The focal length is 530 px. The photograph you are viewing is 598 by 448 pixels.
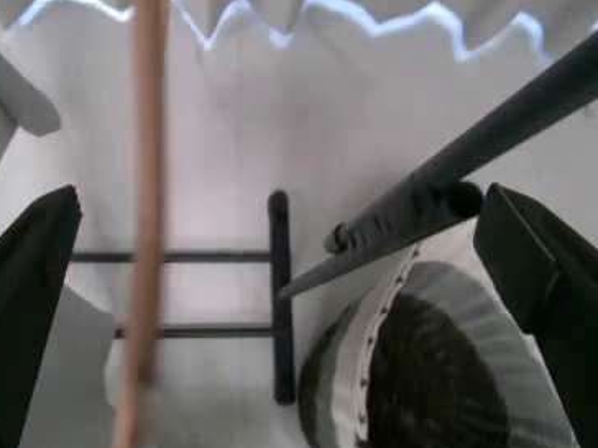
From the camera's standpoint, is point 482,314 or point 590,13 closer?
point 482,314

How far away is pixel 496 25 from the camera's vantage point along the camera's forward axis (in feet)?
3.839

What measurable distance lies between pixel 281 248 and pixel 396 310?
0.242 meters

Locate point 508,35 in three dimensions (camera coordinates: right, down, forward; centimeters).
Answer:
(46.6, -42.5, 123.2)

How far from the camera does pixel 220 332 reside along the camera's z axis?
3.275ft

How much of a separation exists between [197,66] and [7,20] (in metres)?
0.400

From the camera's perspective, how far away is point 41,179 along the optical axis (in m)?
0.989

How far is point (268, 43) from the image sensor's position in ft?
3.687

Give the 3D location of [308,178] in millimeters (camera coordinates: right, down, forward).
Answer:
(16, -95, 1084)

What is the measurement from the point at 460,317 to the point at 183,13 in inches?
31.73

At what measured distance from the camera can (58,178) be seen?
3.278 ft

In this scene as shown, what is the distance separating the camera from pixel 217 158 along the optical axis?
41.67 inches

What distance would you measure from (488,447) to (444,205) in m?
0.734

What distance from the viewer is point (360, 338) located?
61.2 cm

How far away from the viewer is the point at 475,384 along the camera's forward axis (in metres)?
0.935

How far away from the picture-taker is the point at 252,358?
100.6 centimetres

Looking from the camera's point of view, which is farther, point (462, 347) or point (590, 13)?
point (590, 13)

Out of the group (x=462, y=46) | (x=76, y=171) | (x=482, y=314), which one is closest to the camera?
(x=482, y=314)

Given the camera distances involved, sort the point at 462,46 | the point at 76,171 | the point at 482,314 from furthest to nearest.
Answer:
1. the point at 462,46
2. the point at 76,171
3. the point at 482,314

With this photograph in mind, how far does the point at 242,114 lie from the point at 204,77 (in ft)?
0.364

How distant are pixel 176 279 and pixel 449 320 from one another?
19.40 inches

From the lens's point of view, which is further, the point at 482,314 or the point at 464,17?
the point at 464,17

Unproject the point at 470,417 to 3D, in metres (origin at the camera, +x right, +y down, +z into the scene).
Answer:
(0.293, 0.333, 0.955)
